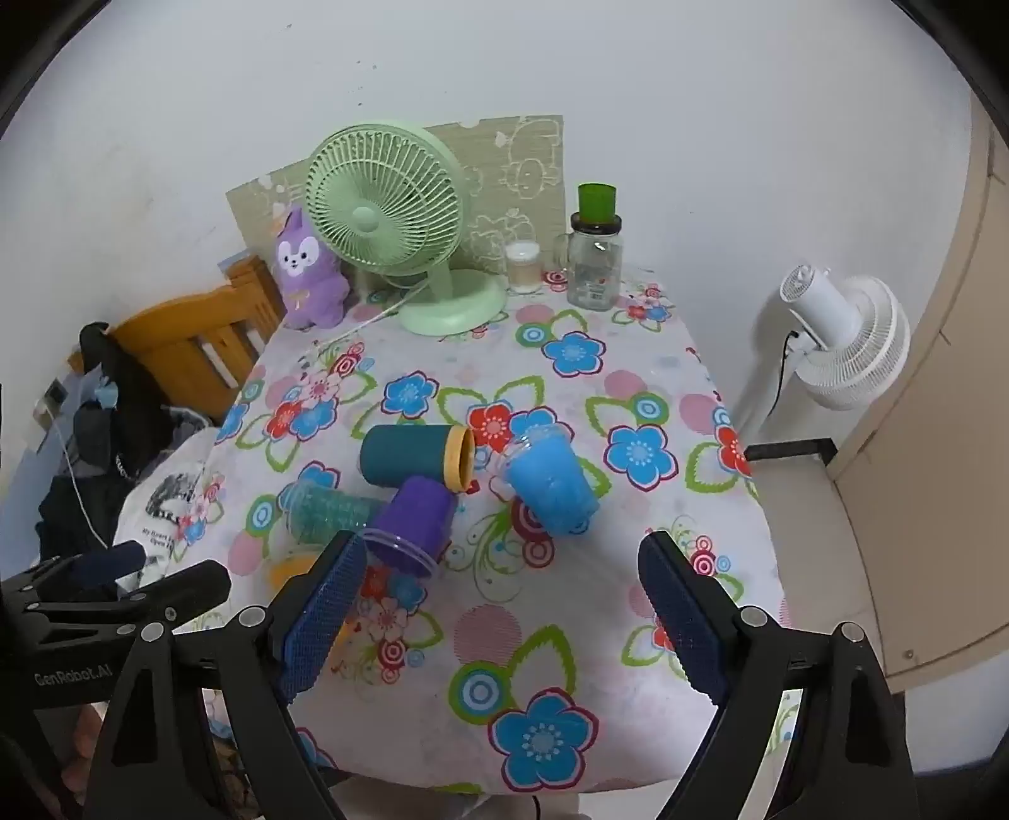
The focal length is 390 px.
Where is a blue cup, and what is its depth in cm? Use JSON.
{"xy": [544, 474], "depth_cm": 32.7}
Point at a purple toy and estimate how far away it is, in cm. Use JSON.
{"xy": [313, 286], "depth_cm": 56.2}
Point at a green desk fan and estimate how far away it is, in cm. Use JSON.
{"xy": [386, 197], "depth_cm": 35.0}
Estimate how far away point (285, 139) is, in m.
0.428
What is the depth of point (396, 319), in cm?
60.4
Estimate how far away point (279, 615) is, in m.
0.071
